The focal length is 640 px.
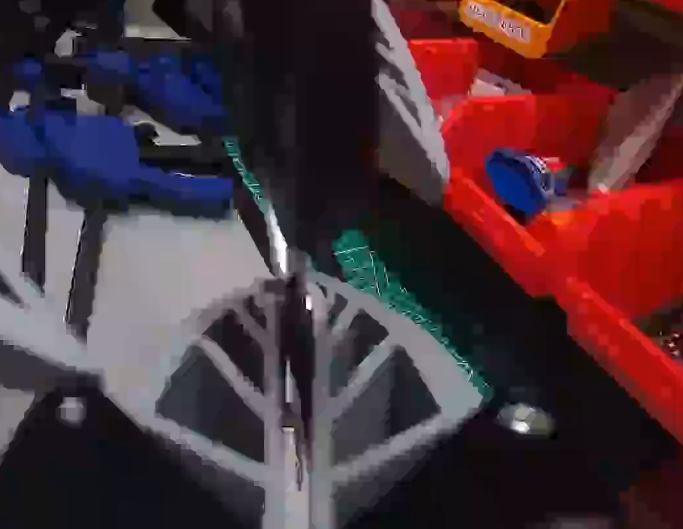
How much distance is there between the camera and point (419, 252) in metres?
0.513

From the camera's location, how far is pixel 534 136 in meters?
0.400

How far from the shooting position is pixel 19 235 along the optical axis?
0.410m

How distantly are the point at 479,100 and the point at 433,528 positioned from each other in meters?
0.331

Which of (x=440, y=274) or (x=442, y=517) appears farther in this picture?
(x=440, y=274)

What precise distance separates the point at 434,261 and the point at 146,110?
296 millimetres

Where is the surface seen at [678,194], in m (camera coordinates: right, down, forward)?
(0.175, -0.032, 0.327)

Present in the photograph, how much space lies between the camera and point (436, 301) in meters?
0.469

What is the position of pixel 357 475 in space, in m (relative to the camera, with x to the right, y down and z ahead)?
(0.002, 0.023, 0.075)

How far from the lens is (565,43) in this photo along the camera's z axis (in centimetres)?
43.4

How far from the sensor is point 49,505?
67mm

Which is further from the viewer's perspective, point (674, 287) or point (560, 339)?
point (560, 339)

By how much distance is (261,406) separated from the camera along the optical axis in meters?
0.089

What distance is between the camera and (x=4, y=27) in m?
0.124

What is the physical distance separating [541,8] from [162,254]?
34.7 centimetres

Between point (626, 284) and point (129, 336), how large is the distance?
0.898 feet

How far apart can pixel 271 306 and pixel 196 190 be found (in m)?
0.370

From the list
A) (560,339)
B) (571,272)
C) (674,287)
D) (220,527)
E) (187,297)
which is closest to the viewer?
(220,527)

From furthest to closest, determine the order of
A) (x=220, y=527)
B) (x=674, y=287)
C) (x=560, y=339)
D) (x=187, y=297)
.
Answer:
(x=560, y=339), (x=187, y=297), (x=674, y=287), (x=220, y=527)

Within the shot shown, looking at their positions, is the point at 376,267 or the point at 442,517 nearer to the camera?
the point at 442,517

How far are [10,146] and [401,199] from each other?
32.6 cm

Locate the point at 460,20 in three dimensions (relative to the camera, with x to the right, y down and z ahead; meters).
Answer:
(0.098, -0.188, 0.482)

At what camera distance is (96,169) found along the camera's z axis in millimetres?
426
